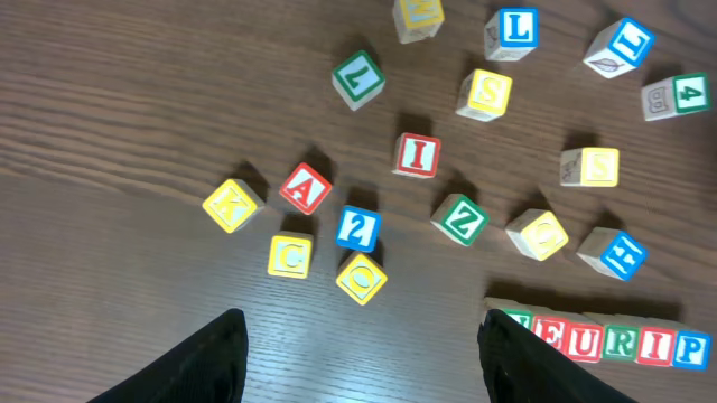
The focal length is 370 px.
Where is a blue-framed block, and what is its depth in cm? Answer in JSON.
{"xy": [356, 236], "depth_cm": 27.6}
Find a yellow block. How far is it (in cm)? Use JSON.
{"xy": [362, 279], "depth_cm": 27.8}
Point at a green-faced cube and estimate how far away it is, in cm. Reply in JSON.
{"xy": [356, 76], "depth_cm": 27.2}
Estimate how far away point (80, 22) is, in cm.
28.9
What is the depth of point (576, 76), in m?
0.313
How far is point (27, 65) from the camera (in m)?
0.287
